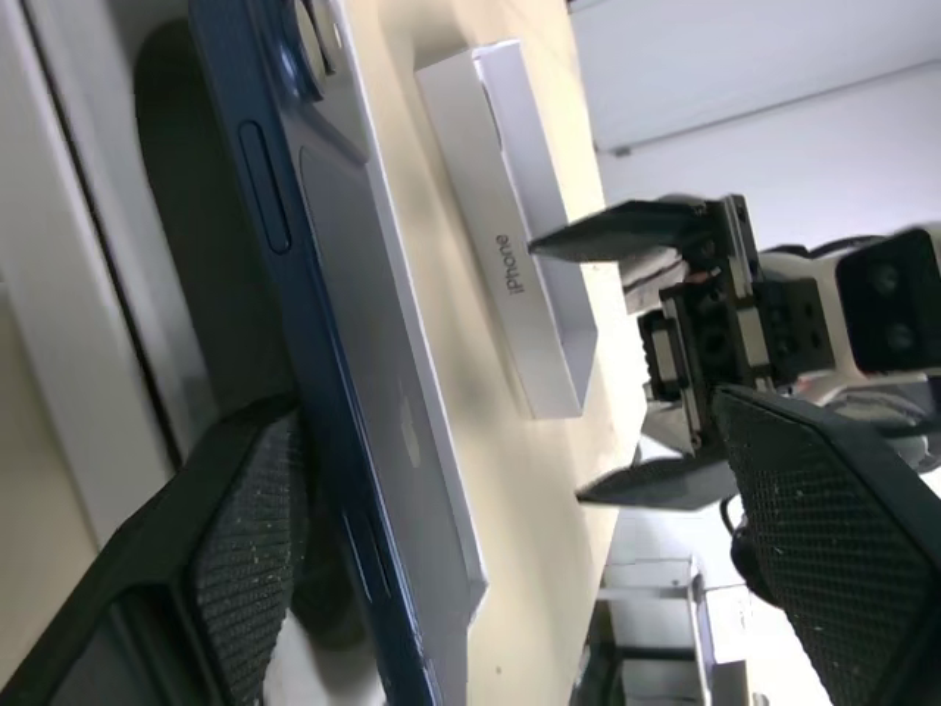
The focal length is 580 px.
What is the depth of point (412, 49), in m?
0.294
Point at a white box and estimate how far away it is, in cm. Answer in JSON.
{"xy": [478, 94], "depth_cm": 30.0}
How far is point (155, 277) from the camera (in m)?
0.093
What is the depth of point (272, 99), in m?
0.084
